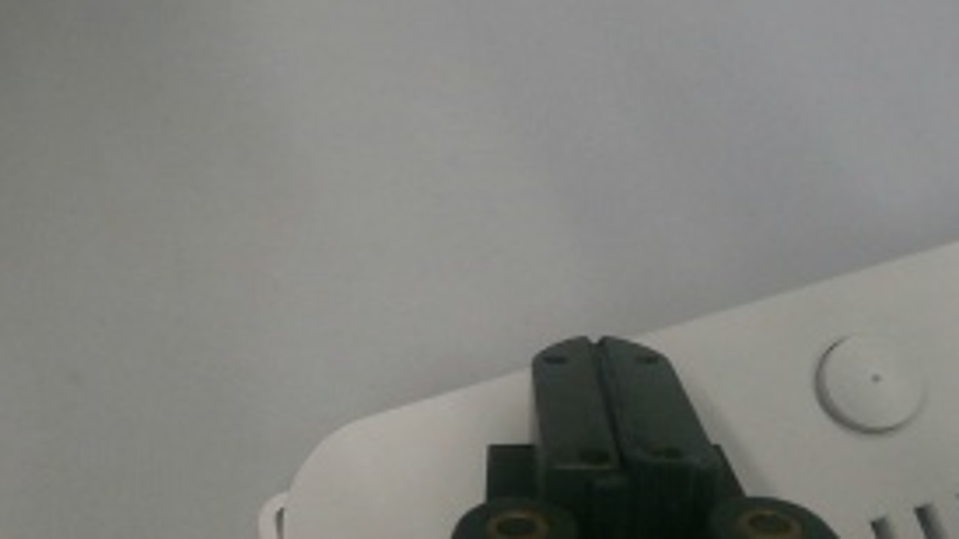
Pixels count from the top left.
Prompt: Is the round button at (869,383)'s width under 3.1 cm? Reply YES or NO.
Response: YES.

